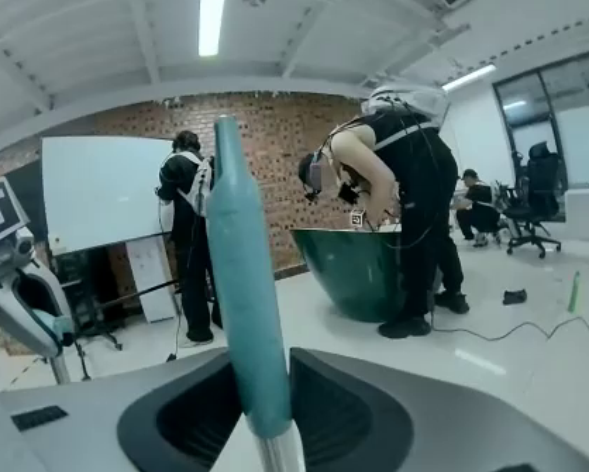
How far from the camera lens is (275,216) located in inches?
99.43

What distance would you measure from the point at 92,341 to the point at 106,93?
269.2cm

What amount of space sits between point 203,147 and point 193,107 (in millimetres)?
514

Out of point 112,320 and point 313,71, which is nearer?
point 112,320

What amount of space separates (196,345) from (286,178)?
80.59 inches

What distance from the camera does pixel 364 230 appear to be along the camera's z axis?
42.05 inches

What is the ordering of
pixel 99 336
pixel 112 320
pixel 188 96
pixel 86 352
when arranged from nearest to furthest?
1. pixel 86 352
2. pixel 99 336
3. pixel 112 320
4. pixel 188 96

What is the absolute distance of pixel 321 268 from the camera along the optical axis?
1215mm

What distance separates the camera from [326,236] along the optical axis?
106.5 cm

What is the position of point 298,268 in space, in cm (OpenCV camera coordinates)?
(4.6, 40.4, 264.2)

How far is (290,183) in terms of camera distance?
8.504 ft

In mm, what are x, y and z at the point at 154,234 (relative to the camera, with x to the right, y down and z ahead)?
(-1137, -18, 1516)

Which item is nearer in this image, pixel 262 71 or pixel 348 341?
pixel 348 341

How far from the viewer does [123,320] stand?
1.717 meters

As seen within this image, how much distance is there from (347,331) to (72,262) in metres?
2.259

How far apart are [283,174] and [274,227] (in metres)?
0.669

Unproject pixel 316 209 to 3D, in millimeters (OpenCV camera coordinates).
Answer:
(282, -344, 2736)

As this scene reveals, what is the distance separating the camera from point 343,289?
3.955ft

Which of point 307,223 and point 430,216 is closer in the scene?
point 430,216

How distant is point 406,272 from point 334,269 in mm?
371

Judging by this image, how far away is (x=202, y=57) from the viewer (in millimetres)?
1946

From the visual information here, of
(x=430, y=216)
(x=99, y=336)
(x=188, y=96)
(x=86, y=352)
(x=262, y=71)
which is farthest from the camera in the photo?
(x=262, y=71)

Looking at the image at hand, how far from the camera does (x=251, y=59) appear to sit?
2254mm
